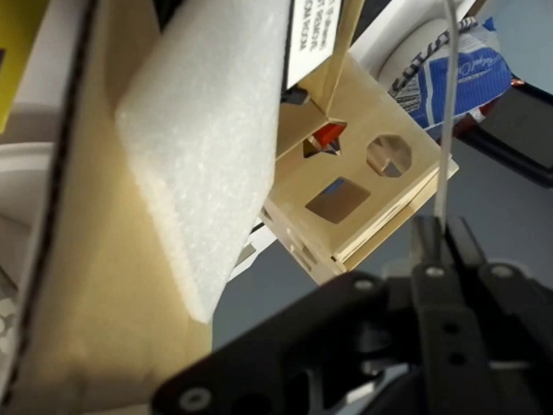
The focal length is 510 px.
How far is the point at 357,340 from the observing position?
11.9 cm

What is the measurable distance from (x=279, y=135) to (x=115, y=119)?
260 mm

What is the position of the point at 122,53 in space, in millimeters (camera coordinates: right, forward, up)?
(-38, 133, 39)

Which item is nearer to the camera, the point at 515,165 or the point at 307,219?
the point at 307,219

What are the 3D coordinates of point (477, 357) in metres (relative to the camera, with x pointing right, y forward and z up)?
(0.035, 0.086, -0.026)

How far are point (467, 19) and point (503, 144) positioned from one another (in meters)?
0.640

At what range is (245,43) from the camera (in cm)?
18.6

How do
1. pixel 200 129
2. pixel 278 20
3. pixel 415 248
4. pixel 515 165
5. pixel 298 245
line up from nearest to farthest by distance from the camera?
pixel 415 248, pixel 200 129, pixel 278 20, pixel 298 245, pixel 515 165

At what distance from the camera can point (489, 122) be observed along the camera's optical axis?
112.1 cm

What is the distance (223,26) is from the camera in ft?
0.528

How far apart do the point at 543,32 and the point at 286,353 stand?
2.524 metres

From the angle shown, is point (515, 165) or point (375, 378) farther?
point (515, 165)

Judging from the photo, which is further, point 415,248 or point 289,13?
point 289,13

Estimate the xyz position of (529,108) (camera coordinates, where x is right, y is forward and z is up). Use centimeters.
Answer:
(63.3, 119.4, 24.9)

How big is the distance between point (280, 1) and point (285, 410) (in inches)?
6.70

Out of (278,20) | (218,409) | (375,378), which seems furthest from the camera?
(278,20)

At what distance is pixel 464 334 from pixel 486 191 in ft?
8.338

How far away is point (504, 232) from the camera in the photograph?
2.350 metres

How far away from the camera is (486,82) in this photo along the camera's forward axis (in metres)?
0.429

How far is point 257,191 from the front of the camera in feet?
1.102

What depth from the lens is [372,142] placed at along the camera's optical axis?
419mm

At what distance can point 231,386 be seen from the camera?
91 millimetres

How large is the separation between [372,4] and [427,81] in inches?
5.14
